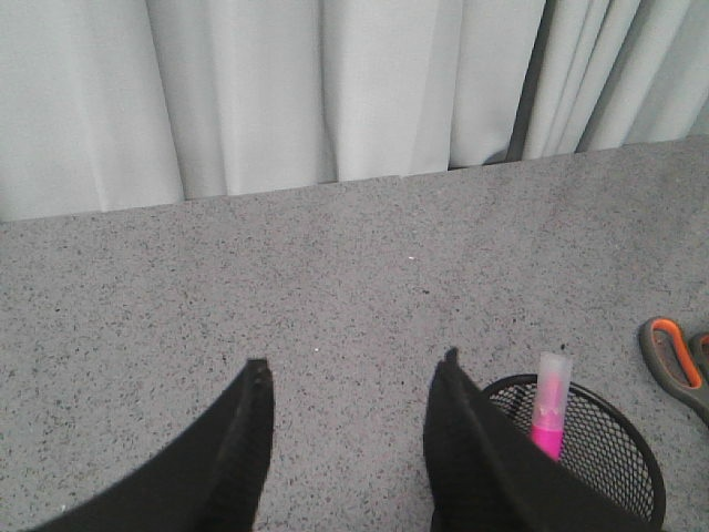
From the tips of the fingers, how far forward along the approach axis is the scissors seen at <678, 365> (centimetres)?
26.2 centimetres
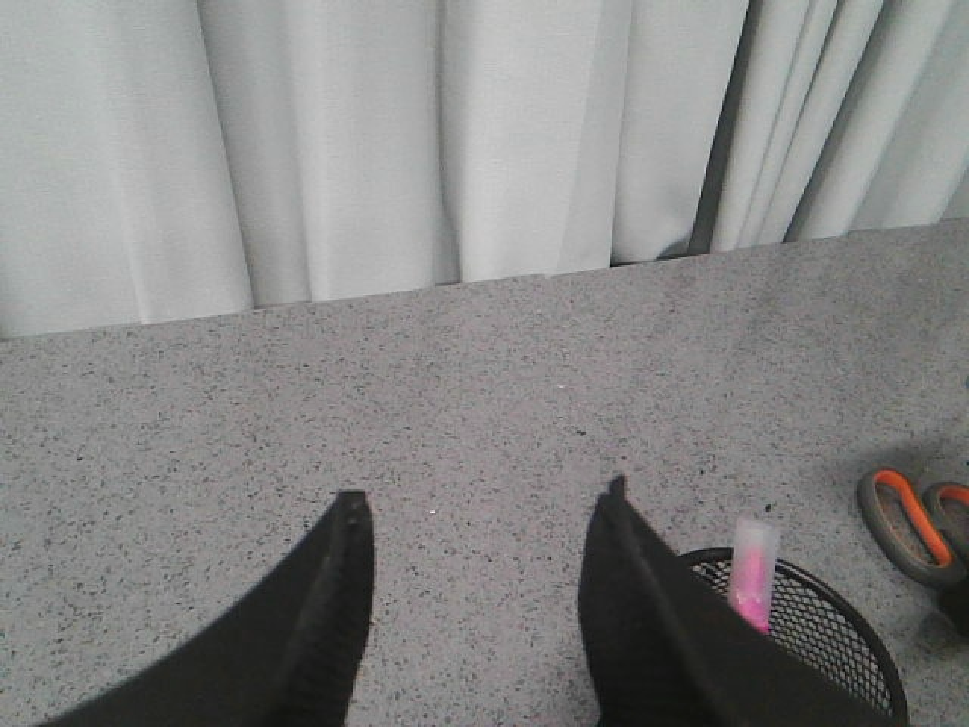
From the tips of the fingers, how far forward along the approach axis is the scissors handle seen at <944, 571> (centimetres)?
22.4 centimetres
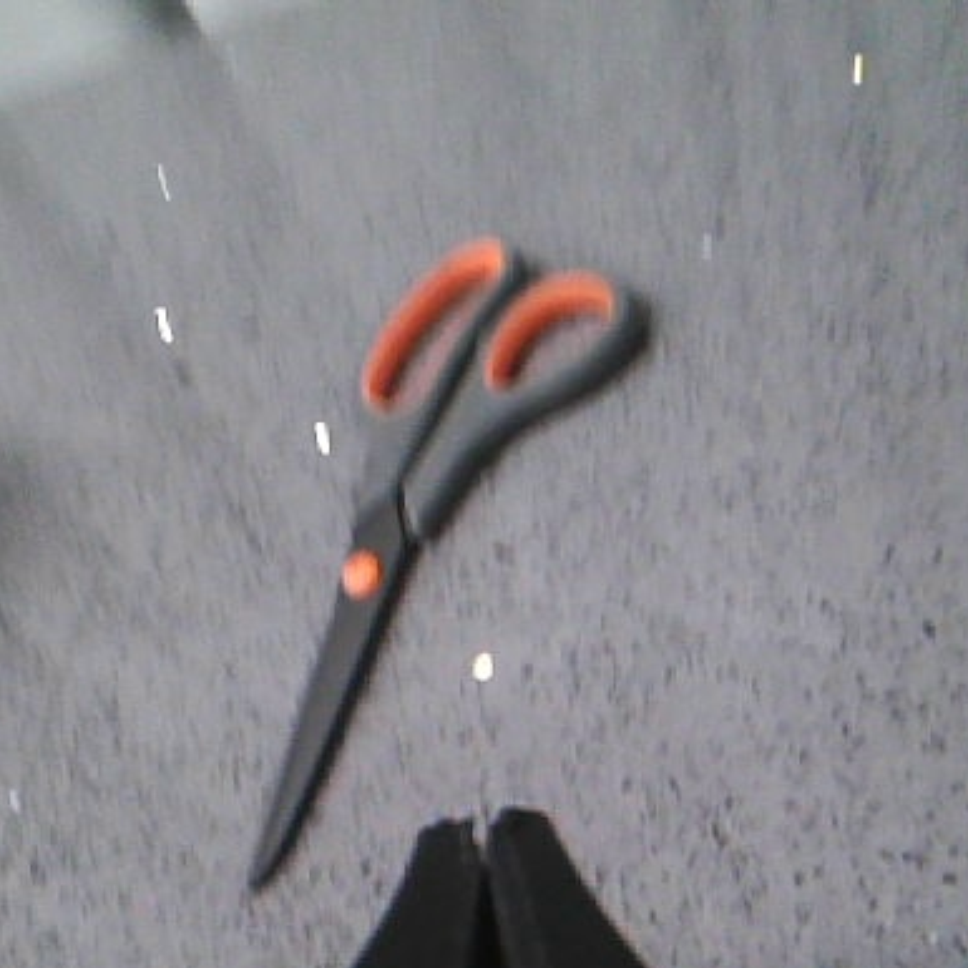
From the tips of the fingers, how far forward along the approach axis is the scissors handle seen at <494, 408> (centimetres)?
21.5 centimetres
